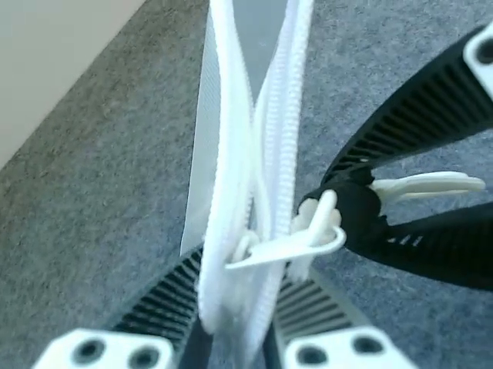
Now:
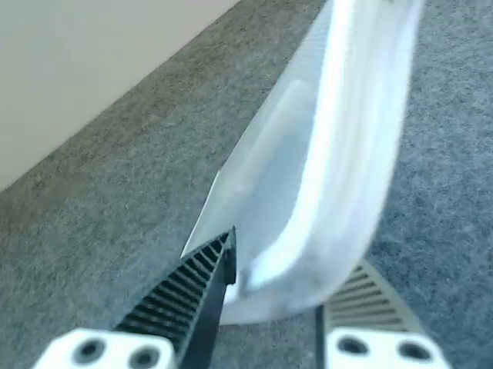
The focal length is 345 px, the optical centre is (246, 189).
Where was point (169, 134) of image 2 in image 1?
[134, 119]
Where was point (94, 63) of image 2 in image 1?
[38, 52]
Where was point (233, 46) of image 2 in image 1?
[183, 12]
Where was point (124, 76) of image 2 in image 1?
[73, 60]
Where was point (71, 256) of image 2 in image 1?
[59, 261]
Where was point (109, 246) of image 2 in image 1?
[96, 246]
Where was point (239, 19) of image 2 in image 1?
out of view
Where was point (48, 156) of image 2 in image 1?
[13, 159]
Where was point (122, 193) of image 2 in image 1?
[98, 189]
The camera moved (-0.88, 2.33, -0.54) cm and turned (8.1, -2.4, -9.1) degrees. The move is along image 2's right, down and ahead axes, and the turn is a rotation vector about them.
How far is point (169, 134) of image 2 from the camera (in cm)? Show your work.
In image 1: (134, 119)
Lens distortion: small
Corrected for the turn = (134, 119) rotated by (-8.1, 2.4, 9.1) degrees = (160, 154)
Parallax in y = 154 - 134 = 20 px
Pixels from centre = 154 - 189 = -35 px
Depth = (focal length · move down - pixels from centre · move ahead) / parallax = (345 · 2.33 - (-35) · (-0.54)) / 20 = (803.85 - 18.9) / 20 = 784.95 / 20 = 39.2 cm
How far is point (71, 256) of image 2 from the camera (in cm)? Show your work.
In image 1: (59, 261)
Lens distortion: small
Corrected for the turn = (59, 261) rotated by (-8.1, 2.4, 9.1) degrees = (58, 281)
Parallax in y = 281 - 256 = 25 px
Pixels from centre = 281 - 189 = 92 px
Depth = (focal length · move down - pixels from centre · move ahead) / parallax = (345 · 2.33 - 92 · (-0.54)) / 25 = (803.85 - (-49.68)) / 25 = 853.53 / 25 = 34.1 cm
